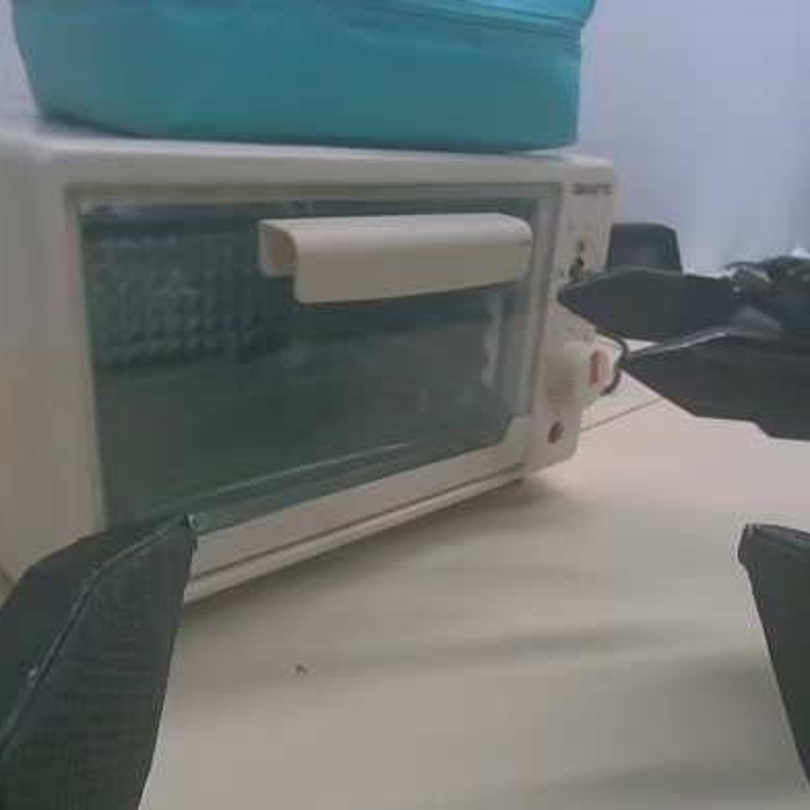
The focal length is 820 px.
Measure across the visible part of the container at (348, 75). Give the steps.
Real size: about 22.9 cm
Opposite edges: (29, 75), (579, 75)
Size in the image = 579 - 29 = 550 px
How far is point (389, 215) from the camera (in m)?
0.319
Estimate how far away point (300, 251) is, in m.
0.256
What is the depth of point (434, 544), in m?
0.419
